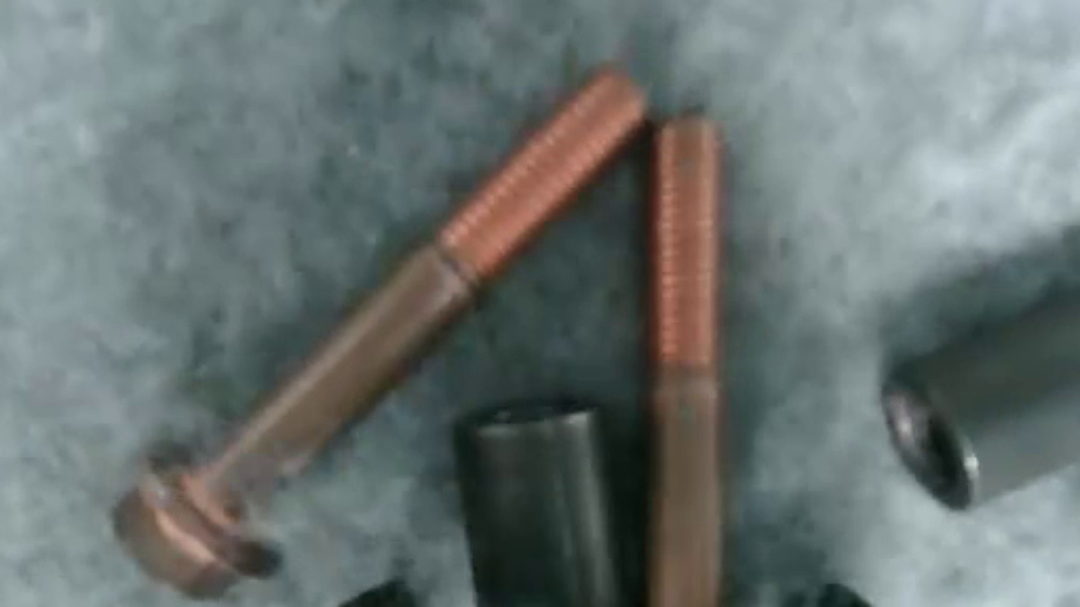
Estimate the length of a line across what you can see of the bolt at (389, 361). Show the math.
Real size ~ 6.3 cm
Edges: (150, 575), (569, 202)
Apparent size = sqrt((569 - 150)**2 + (575 - 202)**2) = 561 px
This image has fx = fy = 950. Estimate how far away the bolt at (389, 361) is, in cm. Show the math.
Distance from the camera = focal length * real size / apparent size = 950 * 6.3 / 561 = 10.7 cm
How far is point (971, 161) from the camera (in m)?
0.115
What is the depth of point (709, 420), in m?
0.111
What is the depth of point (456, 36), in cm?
11.1
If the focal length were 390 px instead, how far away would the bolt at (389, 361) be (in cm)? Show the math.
Distance from the camera = focal length * real size / apparent size = 390 * 6.3 / 561 = 4.4 cm
